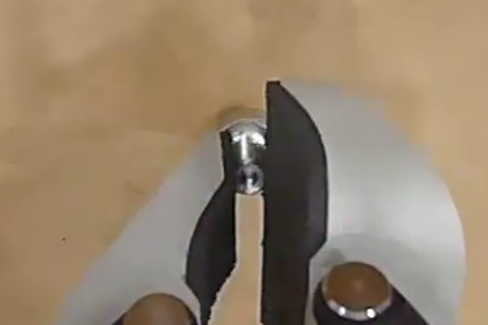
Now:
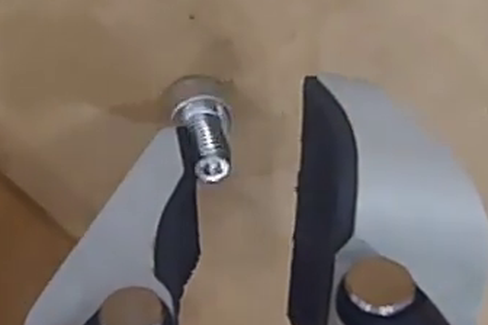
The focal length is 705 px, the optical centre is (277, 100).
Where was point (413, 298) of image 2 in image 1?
moved
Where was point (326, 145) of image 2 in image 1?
moved
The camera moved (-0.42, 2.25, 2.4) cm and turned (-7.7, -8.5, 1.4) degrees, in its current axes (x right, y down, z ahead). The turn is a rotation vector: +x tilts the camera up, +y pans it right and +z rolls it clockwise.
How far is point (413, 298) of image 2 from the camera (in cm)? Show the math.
In image 1: it moved, so can't triangulate
Estimated depth ≈ 8.8 cm
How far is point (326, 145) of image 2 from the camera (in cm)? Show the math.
In image 1: it moved, so can't triangulate
Estimated depth ≈ 11.2 cm
